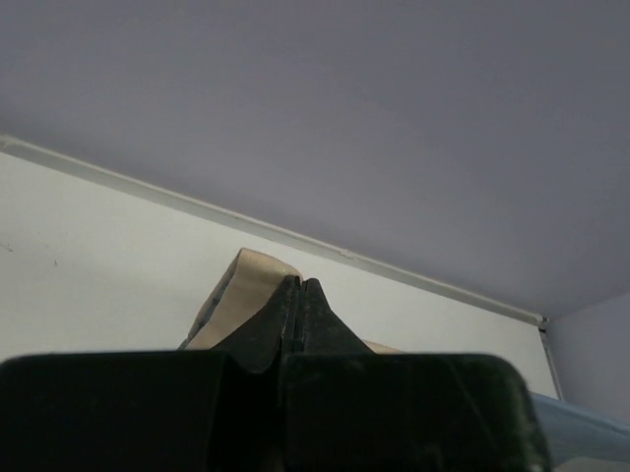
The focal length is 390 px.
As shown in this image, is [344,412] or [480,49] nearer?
[344,412]

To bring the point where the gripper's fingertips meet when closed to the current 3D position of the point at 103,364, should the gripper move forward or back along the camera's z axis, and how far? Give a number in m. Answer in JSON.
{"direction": "back", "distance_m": 0.116}

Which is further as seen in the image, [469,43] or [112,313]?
[112,313]

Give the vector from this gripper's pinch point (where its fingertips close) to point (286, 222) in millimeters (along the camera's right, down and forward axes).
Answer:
(-47, -49, 512)

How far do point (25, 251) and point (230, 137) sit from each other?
0.288 meters

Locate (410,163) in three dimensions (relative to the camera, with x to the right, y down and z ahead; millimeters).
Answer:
(128, -108, 531)

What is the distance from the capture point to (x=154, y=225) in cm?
55.8

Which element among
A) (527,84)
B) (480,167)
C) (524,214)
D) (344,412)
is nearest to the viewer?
(344,412)

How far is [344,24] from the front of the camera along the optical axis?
1.251 ft

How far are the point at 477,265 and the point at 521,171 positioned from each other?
248 millimetres

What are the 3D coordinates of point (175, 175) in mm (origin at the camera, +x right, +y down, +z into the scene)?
(-216, -100, 583)

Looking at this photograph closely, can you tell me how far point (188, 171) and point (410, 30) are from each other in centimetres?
36.0

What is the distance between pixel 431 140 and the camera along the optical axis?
1.626 feet

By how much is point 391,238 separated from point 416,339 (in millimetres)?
184

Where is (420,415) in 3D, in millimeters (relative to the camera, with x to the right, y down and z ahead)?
(8, 14, 31)

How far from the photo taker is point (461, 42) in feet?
1.272

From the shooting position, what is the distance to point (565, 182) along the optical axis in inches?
21.23

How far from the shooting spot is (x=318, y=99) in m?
0.456

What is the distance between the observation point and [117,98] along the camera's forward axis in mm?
474

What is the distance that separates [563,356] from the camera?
0.853 meters

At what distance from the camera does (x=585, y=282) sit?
75.8cm

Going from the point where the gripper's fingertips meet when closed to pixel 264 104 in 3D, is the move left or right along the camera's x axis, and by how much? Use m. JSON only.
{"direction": "left", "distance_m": 0.059}

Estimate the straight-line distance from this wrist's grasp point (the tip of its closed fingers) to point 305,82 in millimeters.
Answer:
351

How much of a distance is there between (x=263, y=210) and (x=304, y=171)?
0.120 m

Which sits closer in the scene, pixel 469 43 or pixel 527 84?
pixel 469 43

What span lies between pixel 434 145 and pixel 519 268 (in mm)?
373

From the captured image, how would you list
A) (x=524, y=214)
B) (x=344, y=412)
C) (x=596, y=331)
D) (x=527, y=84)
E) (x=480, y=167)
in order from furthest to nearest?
(x=596, y=331)
(x=524, y=214)
(x=480, y=167)
(x=527, y=84)
(x=344, y=412)
